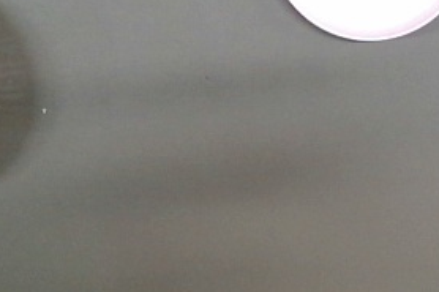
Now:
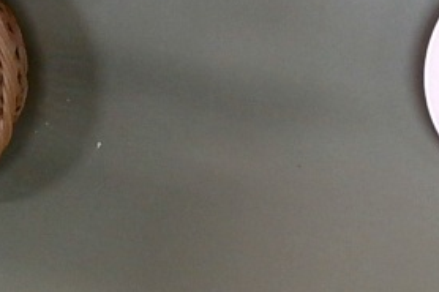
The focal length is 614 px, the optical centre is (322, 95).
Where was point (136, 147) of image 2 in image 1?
[74, 103]
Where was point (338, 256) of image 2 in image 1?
[261, 144]
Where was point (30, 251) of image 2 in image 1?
[15, 220]
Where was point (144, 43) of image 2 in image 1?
[56, 15]
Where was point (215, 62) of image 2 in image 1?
[115, 13]
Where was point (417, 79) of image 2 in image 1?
out of view
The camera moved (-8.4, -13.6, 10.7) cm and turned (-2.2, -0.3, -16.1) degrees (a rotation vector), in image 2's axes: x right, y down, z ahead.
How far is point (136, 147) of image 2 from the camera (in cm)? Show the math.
Match in image 1: (74, 103)
Lens distortion: small
Without the rotation = (74, 103) rotated by (2.2, 0.3, 16.1) degrees = (88, 11)
Parallax in y = 11 − 147 = -136 px
Pixels from centre = 11 − 95 = -84 px
Depth = (focal length × move down − pixels from centre × move ahead) / parallax = (614 × (-13.6) − (-84) × 10.7) / (-136) = (-8350.4 − (-898.8)) / (-136) = -7451.6 / (-136) = 54.8 cm
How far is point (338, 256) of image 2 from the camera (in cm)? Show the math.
Match in image 1: (261, 144)
Lens distortion: small
Without the rotation = (261, 144) rotated by (2.2, 0.3, 16.1) degrees = (256, 102)
Parallax in y = 102 − 256 = -154 px
Pixels from centre = 102 − 95 = 7 px
Depth = (focal length × move down − pixels from centre × move ahead) / parallax = (614 × (-13.6) − 7 × 10.7) / (-154) = (-8350.4 − 74.9) / (-154) = -8425.3 / (-154) = 54.7 cm
